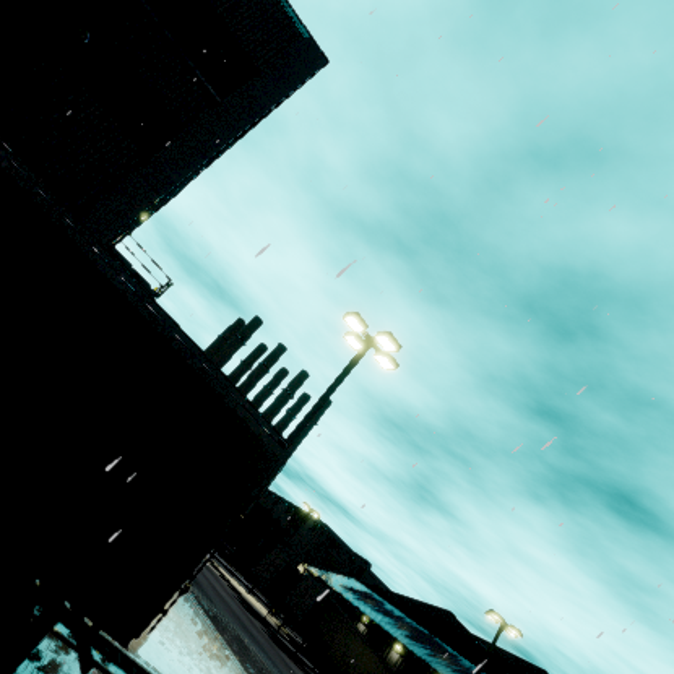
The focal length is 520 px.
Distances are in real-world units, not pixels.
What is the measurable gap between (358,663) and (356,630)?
87.3 inches

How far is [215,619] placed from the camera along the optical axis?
23092 millimetres

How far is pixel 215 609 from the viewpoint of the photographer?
25.7 meters

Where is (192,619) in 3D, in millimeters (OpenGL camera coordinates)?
(-4619, -8786, -16842)

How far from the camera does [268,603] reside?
73.7 metres

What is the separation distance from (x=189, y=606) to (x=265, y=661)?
8748mm

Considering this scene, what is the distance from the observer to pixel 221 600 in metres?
31.7

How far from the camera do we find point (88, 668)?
19.1ft

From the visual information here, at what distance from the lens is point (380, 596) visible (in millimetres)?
54109

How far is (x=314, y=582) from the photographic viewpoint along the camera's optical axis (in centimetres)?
3818

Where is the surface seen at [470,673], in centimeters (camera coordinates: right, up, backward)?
(956, -2445, -4158)

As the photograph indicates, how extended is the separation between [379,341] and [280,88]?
855 cm

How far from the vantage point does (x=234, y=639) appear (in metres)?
23.0

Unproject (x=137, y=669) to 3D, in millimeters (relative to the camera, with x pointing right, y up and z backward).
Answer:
(-3442, -5616, -9116)

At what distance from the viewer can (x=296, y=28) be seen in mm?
15957

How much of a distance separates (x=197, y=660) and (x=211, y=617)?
35.4ft
